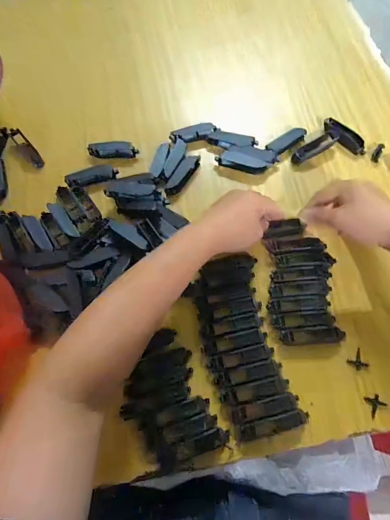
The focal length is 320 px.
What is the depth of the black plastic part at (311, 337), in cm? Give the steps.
Edge pixels: (278, 338), (345, 334)
Physical size ≈ 7.7 cm
Size in the image = √((345 - 278)² + (338 - 334)²) = 67 px
Distance from the camera = focal length × physical size / size in the image = 320 × 7.7 / 67 = 36.8 cm
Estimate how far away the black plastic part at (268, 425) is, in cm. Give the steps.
Edge pixels: (237, 436), (308, 415)
Physical size ≈ 7.8 cm
Size in the image = √((308 - 237)² + (436 - 415)²) = 74 px
Distance from the camera = focal length × physical size / size in the image = 320 × 7.8 / 74 = 33.7 cm
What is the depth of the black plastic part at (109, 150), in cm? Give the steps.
Edge pixels: (87, 150), (138, 150)
Physical size ≈ 7.6 cm
Size in the image = 138 - 87 = 51 px
Distance from the camera = focal length × physical size / size in the image = 320 × 7.6 / 51 = 47.7 cm
